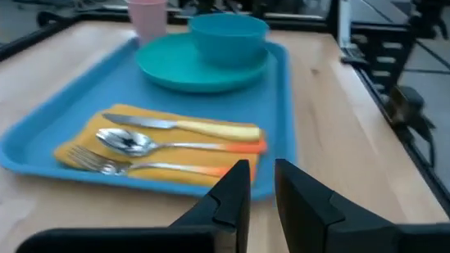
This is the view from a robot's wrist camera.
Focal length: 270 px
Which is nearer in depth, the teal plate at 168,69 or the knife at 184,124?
knife
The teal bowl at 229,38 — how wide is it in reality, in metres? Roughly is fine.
0.12
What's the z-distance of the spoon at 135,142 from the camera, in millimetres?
315
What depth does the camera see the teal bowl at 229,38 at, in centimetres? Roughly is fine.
44
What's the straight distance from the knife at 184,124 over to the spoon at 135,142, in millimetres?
66
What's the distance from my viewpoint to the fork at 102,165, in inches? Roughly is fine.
12
